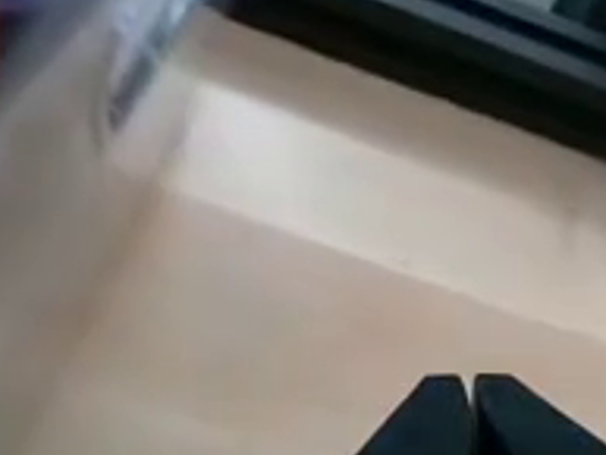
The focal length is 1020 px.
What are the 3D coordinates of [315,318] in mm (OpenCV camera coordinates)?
(3, 17, 187)

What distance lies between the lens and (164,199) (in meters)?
0.196

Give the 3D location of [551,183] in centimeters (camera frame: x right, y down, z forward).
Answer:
(5.5, -1.0, 22.3)

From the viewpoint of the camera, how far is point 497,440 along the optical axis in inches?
3.39

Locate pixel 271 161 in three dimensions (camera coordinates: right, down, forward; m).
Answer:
(-0.006, -0.013, 0.208)

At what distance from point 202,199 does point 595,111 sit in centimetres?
9.3

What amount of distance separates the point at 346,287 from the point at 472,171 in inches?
1.80

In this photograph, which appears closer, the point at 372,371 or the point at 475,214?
the point at 372,371

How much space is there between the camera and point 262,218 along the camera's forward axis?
199 millimetres

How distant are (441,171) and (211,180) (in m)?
0.050

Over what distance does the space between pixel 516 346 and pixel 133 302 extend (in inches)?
2.84

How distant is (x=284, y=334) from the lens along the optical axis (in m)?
0.184

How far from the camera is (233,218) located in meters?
0.197

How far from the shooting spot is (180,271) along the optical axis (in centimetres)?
18.7

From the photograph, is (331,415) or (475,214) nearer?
(331,415)

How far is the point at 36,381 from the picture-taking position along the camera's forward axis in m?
0.168

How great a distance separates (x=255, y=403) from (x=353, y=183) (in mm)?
56

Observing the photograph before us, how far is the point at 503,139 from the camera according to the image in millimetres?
228

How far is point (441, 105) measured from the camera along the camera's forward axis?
0.757 feet

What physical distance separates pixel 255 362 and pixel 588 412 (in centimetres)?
6.4
